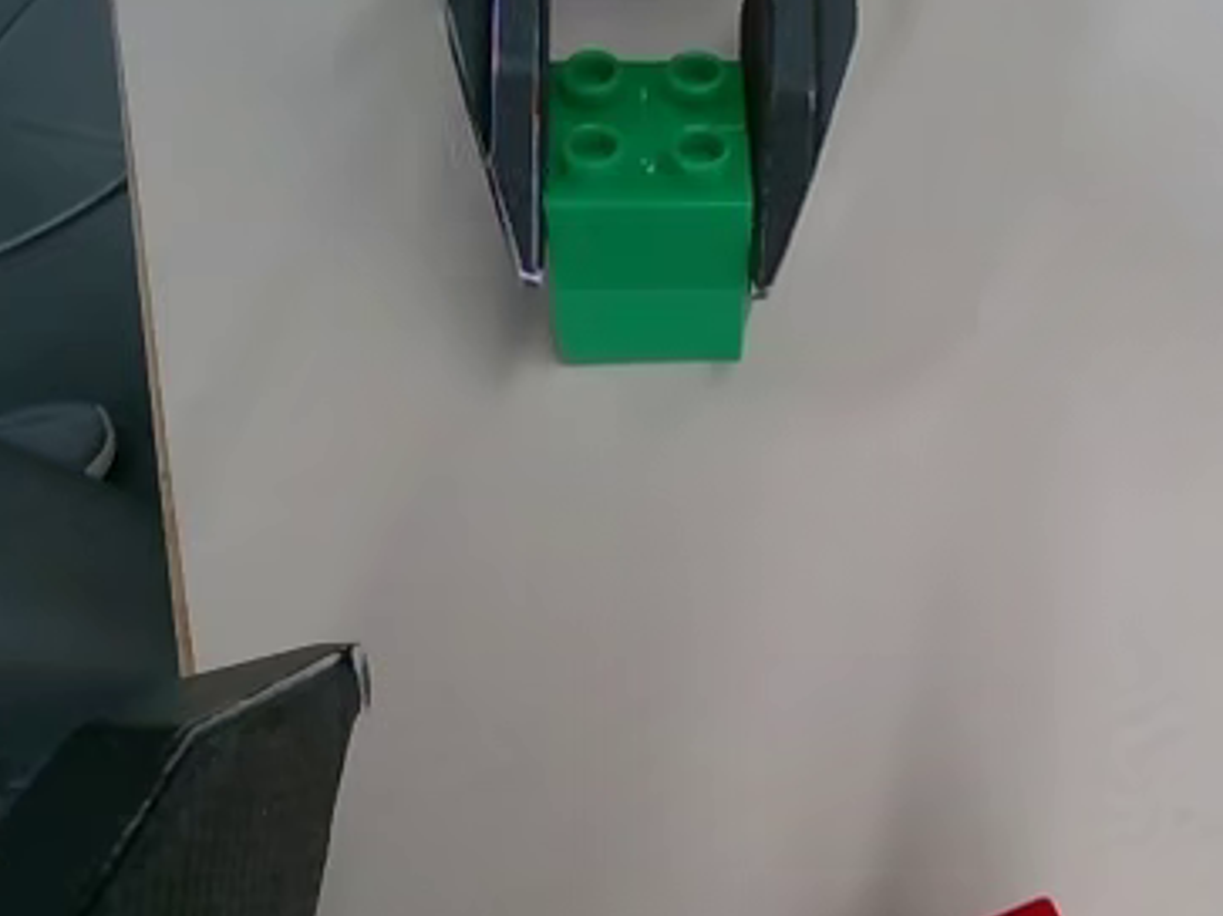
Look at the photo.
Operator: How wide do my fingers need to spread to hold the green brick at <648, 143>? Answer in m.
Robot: 0.028
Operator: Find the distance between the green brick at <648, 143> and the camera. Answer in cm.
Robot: 19.0
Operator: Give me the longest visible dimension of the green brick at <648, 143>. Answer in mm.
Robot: 44
